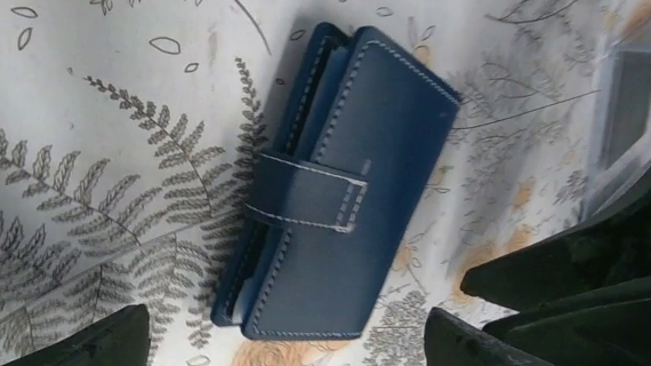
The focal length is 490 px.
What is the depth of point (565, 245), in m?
0.243
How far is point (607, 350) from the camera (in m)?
0.178
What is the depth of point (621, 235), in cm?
23.6
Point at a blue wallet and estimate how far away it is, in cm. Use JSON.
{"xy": [342, 172], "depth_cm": 15.7}
